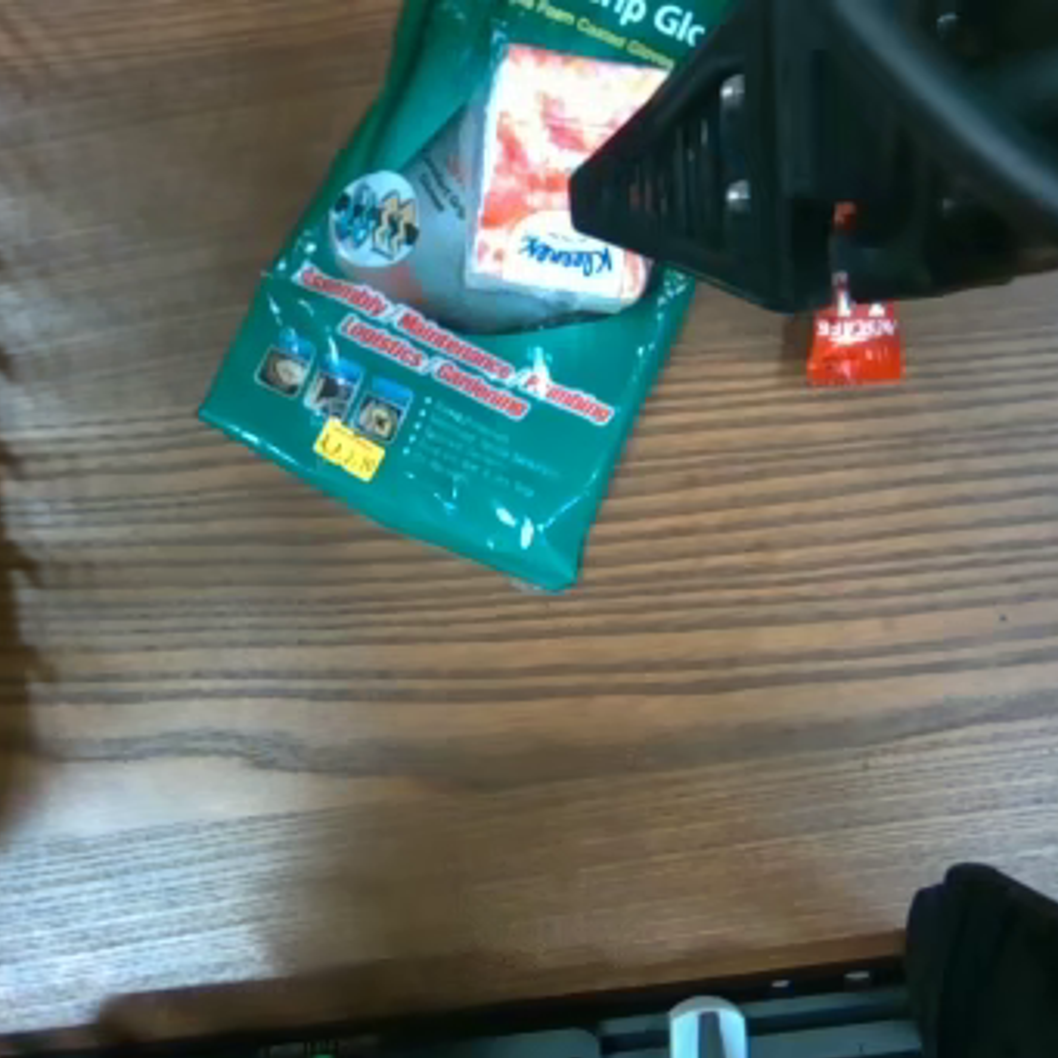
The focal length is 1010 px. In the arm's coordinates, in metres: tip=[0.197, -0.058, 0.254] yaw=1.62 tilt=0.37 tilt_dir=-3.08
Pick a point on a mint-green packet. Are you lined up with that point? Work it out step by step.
Mint-green packet: pixel (442, 376)
Where the gripper would land: (448, 591)
Gap right in the picture ≈ -0.003 m
Gap up in the picture ≈ 0.074 m
Picture right, in the arm's axes = (cos(yaw), sin(yaw)) = (cos(1.62), sin(1.62)) = (-0.049, 0.999)
Picture up, in the arm's axes = (-sin(yaw), cos(yaw)) = (-0.999, -0.049)
Move = gap right × picture right + gap up × picture up = -0.003 × (-0.049, 0.999) + 0.074 × (-0.999, -0.049) = (-0.074, -0.007) m
New position = tip + move = (0.197, -0.058) + (-0.074, -0.007) = (0.123, -0.065) m
Length of the move = √((-0.074)² + (-0.007)²) = 0.074 m
Lined up (within 0.02 m)? 0.074 ≥ 0.02, so no
